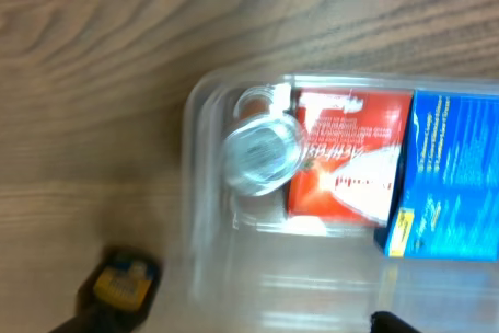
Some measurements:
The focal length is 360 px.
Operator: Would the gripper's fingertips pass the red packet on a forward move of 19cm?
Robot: yes
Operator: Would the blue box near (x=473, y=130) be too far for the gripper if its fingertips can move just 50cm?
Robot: no
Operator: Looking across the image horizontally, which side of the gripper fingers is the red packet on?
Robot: right
